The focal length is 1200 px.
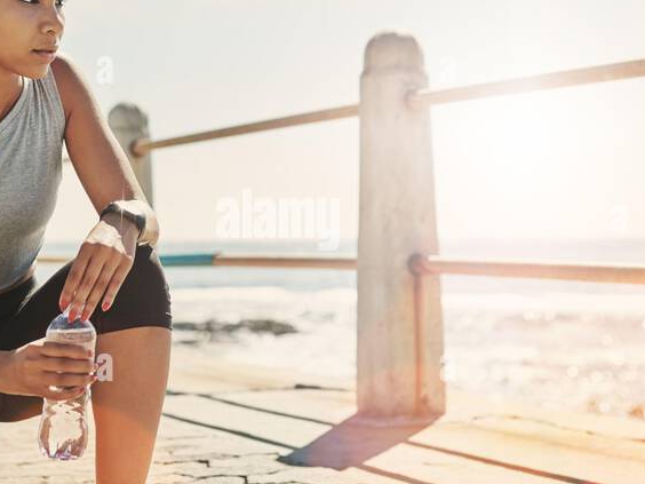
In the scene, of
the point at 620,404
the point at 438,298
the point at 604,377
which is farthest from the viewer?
the point at 604,377

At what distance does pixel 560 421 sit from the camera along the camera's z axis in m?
4.51

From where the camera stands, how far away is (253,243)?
62179 millimetres

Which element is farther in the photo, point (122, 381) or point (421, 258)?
point (421, 258)

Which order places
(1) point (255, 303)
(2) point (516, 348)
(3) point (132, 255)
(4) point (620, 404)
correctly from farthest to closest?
(1) point (255, 303)
(2) point (516, 348)
(4) point (620, 404)
(3) point (132, 255)

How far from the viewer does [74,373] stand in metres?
2.06

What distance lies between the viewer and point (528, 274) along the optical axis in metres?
4.18

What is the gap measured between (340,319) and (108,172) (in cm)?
2807

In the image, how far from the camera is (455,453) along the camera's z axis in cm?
384

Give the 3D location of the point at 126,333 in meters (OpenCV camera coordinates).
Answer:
(-0.41, 0.19, 2.48)

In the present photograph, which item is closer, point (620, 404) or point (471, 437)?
point (471, 437)

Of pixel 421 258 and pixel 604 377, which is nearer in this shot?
pixel 421 258

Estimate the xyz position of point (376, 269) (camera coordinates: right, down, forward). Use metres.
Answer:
(0.21, 0.11, 4.64)

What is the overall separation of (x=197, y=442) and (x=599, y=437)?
4.56ft

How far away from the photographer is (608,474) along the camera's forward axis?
350 centimetres

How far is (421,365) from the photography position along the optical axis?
460 cm

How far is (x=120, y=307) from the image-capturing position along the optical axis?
248cm

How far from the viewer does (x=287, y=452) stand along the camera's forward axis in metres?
3.95

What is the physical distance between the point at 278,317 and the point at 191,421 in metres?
25.9

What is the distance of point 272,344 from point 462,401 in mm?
16216

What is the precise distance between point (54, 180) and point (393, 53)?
87.4 inches

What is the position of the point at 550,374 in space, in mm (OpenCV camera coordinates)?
(3632, 2118, 19287)

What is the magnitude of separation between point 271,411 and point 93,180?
7.53 feet
